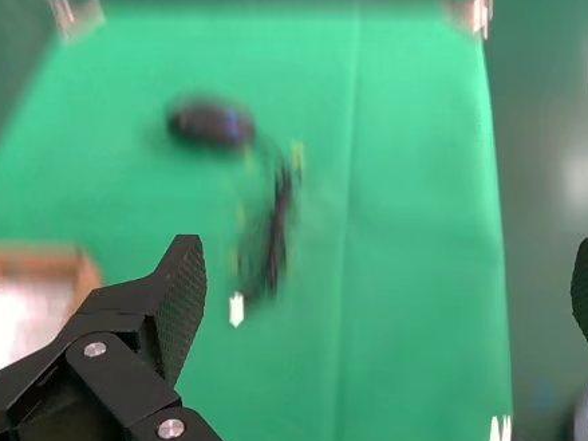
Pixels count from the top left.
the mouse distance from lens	65.1 centimeters
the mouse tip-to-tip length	9.9 centimeters
